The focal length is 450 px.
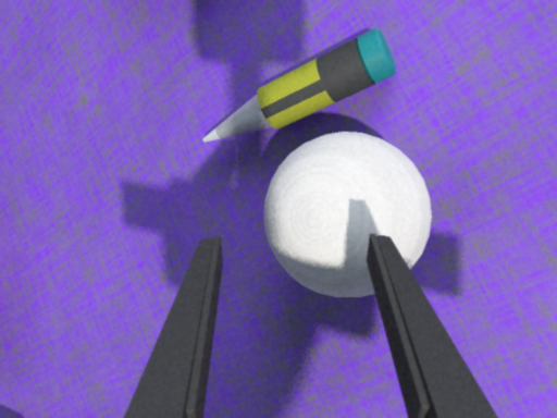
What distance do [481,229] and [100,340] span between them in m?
0.206

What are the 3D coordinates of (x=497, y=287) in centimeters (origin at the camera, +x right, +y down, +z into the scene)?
(7.9, 2.8, 16.2)

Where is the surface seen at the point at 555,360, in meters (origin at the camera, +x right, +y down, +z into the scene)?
(0.095, 0.052, 0.155)

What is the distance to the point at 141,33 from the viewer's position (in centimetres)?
23.3

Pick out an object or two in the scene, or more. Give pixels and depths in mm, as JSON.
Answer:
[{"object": "ball", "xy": [343, 210], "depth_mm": 129}, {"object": "marker", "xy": [313, 86], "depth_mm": 172}]

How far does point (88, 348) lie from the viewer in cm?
25.8

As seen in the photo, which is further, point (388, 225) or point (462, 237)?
point (462, 237)

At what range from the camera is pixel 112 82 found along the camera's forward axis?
0.798ft

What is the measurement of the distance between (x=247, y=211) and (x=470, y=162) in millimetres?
96

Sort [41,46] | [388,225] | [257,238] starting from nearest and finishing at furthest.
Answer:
[388,225], [257,238], [41,46]

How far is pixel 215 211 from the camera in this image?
8.50 inches

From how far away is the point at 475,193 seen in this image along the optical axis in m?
0.164

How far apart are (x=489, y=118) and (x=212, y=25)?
0.427ft

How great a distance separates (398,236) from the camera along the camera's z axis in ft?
0.434

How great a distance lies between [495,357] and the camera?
16.3 cm

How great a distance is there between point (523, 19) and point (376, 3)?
53mm

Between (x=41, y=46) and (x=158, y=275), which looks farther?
(x=41, y=46)

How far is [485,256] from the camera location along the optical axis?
164mm
